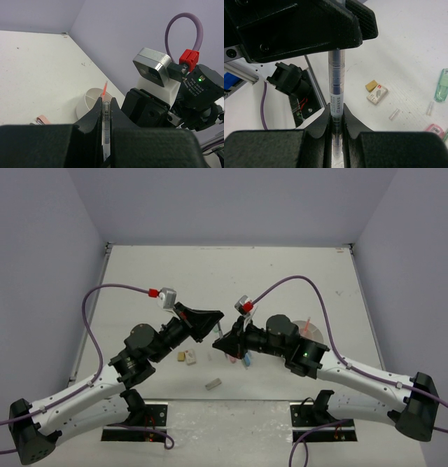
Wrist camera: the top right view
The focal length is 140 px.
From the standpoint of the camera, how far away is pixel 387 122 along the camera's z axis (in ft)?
1.134

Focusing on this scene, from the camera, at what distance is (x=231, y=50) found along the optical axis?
0.312ft

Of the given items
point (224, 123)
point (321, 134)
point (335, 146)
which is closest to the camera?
point (321, 134)

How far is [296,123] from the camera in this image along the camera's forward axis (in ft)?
1.535

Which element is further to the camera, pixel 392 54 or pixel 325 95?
pixel 325 95

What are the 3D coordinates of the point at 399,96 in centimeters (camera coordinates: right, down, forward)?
(16.0, 2.7, 36.0)

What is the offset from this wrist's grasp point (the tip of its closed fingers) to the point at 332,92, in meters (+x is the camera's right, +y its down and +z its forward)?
(-0.003, -0.013, -0.055)

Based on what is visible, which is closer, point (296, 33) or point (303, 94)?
point (296, 33)

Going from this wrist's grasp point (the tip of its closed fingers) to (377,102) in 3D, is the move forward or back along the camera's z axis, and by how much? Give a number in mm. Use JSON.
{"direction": "forward", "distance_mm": 223}

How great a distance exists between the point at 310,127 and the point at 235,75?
2.341 ft

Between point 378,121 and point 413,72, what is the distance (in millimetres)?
161

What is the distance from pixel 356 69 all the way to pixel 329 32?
1.313ft

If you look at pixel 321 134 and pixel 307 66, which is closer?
pixel 321 134

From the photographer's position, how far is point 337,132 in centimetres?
11.4

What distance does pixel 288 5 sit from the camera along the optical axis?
71 millimetres

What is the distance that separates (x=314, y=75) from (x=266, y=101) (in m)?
0.252

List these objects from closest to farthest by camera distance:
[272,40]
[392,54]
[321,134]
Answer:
[321,134] < [272,40] < [392,54]

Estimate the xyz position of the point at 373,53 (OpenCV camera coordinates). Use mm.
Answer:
(117, -109, 456)

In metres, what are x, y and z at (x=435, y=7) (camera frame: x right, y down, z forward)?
(0.303, -0.245, 0.426)

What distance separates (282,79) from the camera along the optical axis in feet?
1.256

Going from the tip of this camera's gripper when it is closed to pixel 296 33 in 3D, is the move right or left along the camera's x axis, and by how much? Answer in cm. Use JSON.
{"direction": "left", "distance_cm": 2.2}

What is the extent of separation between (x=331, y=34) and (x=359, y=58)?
0.422 m

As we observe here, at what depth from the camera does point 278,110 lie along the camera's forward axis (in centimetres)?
53.4

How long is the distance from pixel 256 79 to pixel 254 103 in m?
0.142

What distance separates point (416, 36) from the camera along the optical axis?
1.356ft

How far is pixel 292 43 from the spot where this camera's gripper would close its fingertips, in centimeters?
8.4

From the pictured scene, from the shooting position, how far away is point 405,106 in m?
0.343
